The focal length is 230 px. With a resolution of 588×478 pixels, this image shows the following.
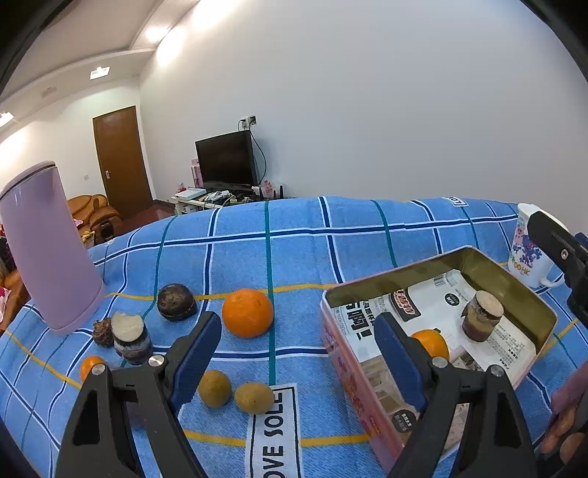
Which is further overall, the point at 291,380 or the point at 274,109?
the point at 274,109

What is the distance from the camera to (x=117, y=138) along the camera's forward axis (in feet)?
8.844

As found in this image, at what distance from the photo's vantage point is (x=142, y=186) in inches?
134.70

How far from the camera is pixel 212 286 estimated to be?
25.0 centimetres

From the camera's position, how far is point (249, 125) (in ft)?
5.056

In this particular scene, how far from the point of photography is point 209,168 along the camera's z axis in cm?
189.6

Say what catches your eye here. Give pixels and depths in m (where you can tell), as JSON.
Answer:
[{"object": "dark round fruit", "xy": [175, 302], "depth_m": 0.210}, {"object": "small orange", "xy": [88, 366]}, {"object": "blue checked cloth", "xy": [294, 228], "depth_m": 0.285}, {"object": "large orange", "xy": [248, 313], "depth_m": 0.183}, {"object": "lilac bottle", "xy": [48, 242]}]

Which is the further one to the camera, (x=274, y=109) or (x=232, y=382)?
(x=274, y=109)

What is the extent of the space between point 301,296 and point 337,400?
116mm

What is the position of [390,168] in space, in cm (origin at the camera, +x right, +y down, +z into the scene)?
(51.3, -45.9, 109.3)

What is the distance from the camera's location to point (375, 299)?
20.3 cm

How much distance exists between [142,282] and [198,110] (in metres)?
2.354

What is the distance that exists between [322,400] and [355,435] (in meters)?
0.036

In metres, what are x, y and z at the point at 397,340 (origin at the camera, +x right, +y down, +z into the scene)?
(0.043, 0.037, 0.085)

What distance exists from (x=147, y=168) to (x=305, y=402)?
464.0cm

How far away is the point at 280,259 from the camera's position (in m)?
0.267

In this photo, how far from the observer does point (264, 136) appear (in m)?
1.525

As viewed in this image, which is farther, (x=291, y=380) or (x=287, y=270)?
(x=287, y=270)
